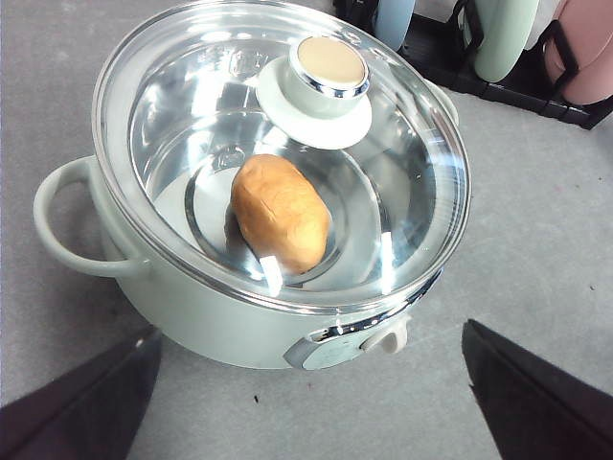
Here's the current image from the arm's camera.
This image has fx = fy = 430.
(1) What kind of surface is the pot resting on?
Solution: The pot is resting on a plain grey surface.
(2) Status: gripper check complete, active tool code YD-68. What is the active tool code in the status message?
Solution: YD-68
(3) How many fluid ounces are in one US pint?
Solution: There are 16 US fluid ounces in one US pint.
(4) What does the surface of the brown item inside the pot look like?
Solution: It looks mostly smooth and slightly shiny, with uneven golden-brown colouring.
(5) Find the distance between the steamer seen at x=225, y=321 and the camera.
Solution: It's 24.0 centimeters away.
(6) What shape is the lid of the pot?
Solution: Round
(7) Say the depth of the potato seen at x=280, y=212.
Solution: Roughly 29.2 centimeters.
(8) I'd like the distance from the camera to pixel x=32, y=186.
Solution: Approximately 35.6 centimeters.
